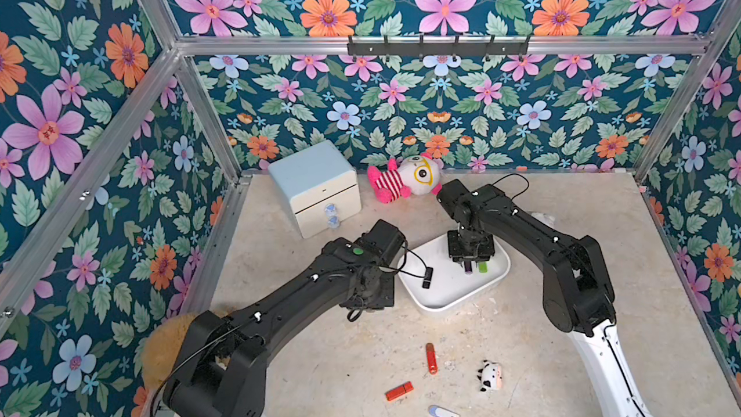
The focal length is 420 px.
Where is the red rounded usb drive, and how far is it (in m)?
(430, 348), 0.900 m
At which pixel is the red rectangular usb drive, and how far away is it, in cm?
(405, 388), 85.0 cm
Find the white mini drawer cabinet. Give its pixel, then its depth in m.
(321, 188), 1.007 m
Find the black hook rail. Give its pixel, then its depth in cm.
(489, 47), 94.3 cm
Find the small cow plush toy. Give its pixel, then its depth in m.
(490, 374), 0.847 m
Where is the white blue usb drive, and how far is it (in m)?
(434, 409), 0.823 m
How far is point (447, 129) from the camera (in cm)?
116.1
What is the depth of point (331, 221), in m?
1.074
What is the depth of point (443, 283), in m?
0.990
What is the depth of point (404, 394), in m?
0.843
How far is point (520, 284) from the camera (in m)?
1.004
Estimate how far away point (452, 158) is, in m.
1.237
